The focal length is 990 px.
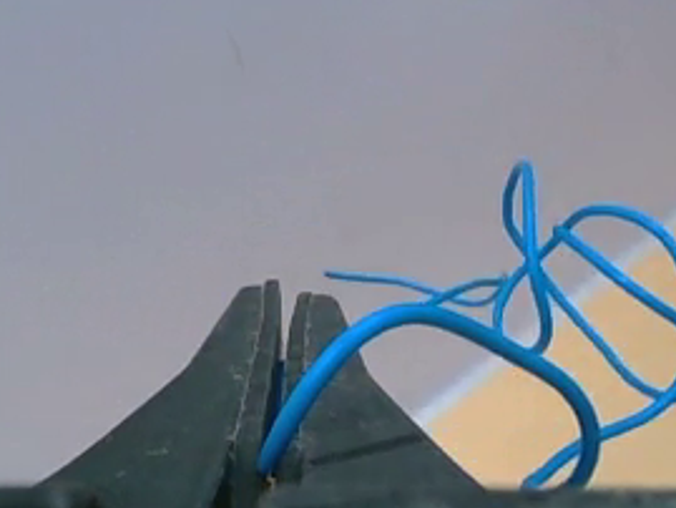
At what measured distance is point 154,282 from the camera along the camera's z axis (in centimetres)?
54.1

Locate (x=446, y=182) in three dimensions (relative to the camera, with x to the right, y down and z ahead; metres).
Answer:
(0.069, -0.046, 0.629)

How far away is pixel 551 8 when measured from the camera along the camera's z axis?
2.000ft

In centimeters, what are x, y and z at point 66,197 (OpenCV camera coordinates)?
(-13.5, -2.9, 48.6)

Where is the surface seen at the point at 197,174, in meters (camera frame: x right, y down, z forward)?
(-0.075, -0.043, 0.523)

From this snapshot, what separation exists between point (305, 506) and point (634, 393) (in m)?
0.670

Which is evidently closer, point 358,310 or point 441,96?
point 441,96

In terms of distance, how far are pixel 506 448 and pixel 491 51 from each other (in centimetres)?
26.4

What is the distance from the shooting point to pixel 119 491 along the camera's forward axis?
0.076 metres

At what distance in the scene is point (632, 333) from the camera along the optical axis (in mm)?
707

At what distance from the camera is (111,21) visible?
1.491 ft

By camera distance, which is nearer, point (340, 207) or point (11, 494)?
point (11, 494)

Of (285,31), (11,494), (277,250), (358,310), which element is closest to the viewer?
(11,494)

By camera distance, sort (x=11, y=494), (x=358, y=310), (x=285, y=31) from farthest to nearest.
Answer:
(x=358, y=310), (x=285, y=31), (x=11, y=494)

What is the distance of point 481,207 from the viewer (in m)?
0.659

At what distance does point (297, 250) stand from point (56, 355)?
0.151 metres

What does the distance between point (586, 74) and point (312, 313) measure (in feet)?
1.862

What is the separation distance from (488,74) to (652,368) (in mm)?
238

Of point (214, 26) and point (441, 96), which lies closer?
point (214, 26)

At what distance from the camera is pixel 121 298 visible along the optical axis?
534mm

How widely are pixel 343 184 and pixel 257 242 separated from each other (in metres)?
0.062

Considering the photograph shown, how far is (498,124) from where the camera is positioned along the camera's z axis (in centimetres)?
63.1

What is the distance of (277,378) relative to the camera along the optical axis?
0.351 feet
